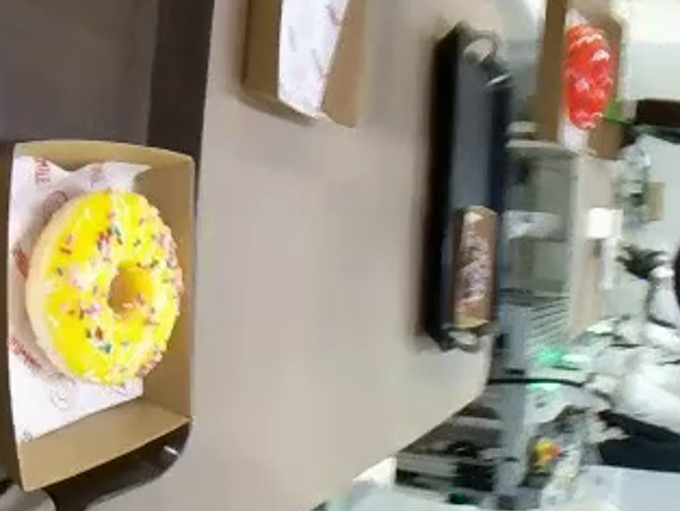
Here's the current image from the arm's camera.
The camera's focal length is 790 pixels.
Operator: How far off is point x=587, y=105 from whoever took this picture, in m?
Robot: 0.642 m.
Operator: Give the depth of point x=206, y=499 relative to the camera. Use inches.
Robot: 19.7 in.
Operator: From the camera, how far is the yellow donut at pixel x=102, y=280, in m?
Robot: 0.342 m.
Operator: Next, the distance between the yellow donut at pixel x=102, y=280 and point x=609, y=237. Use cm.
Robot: 277.6 cm.
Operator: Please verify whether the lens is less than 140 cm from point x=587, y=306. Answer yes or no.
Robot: No.
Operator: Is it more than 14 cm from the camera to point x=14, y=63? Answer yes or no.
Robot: Yes.
